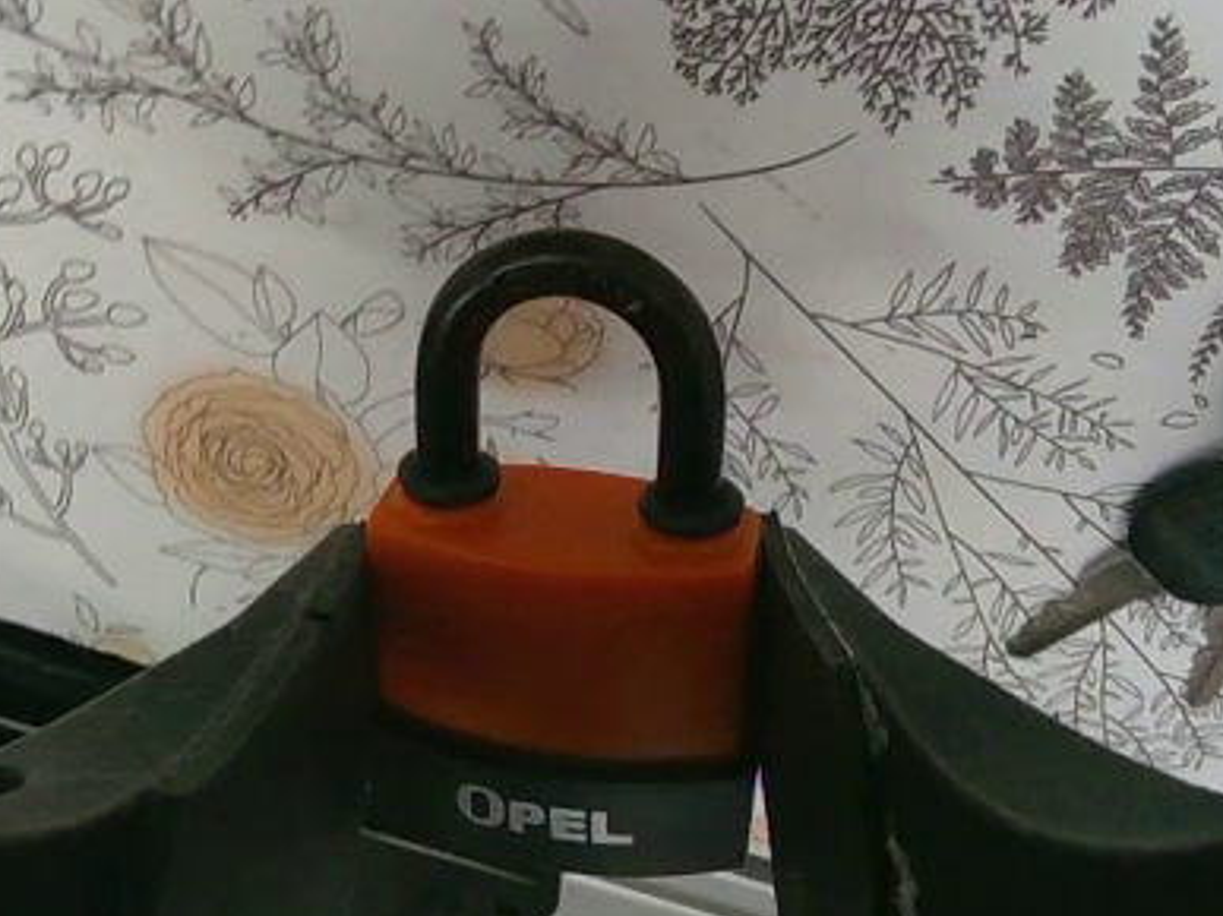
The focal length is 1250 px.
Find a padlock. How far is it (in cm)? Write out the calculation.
Pixel: (564, 611)
Edges: (367, 546), (756, 557)
Size in pixels = √((756 − 367)² + (557 − 546)²) = 389 px
Actual size ≈ 4.0 cm
Distance from the camera = focal length × actual size ÷ size in pixels = 1250 × 4.0 ÷ 389 = 12.9 cm
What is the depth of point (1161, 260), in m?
0.171
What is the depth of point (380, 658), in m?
0.133
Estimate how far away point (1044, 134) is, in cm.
16.1
